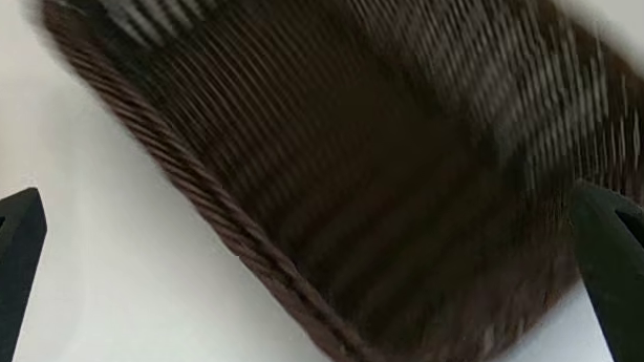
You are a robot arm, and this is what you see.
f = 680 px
Query: From where this photo was taken, how far away is the surface at (343, 3) in meters? Number only.
Result: 0.440
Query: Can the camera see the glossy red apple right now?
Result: No
